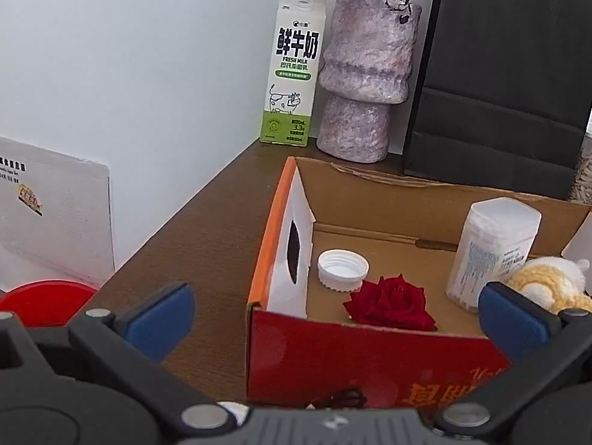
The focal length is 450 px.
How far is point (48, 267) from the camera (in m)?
0.99
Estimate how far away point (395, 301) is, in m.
0.29
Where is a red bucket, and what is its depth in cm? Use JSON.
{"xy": [46, 303], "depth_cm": 88.8}
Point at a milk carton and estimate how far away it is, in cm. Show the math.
Location: (302, 10)
Edges: (270, 64), (317, 71)
Size in pixels = sqrt((317 - 270)^2 + (71 - 64)^2) = 48 px
Real size: about 7.0 cm
Depth = focal length * real size / size in pixels = 450 * 7.0 / 48 = 65.6 cm
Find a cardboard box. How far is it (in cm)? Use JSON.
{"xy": [309, 354], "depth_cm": 21.1}
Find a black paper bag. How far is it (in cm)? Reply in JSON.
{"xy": [515, 45], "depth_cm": 58.1}
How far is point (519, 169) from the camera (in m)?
0.62
